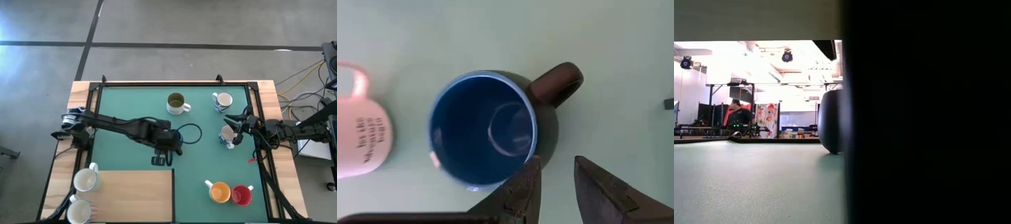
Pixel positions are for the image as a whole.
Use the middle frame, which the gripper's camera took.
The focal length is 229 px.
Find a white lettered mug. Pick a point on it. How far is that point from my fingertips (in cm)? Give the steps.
Where the fingertips would meet: at (558, 165), depth: about 11.0 cm
White lettered mug: at (341, 130), depth: about 22.4 cm
Forward = object depth - fingertip depth = 22.4 - 11.0 = 11.4 cm
Right of the fingertips: about -20.4 cm
Down from the fingertips: about -1.4 cm
Distance = sqrt(forward^2 + right^2 + down^2) = sqrt(11.4^2 + (-20.4)^2 + (-1.4)^2) = 23.4 cm
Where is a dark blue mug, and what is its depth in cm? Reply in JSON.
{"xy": [482, 130], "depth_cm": 21.8}
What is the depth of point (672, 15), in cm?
23.6
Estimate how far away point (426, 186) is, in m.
0.291
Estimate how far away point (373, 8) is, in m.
0.297
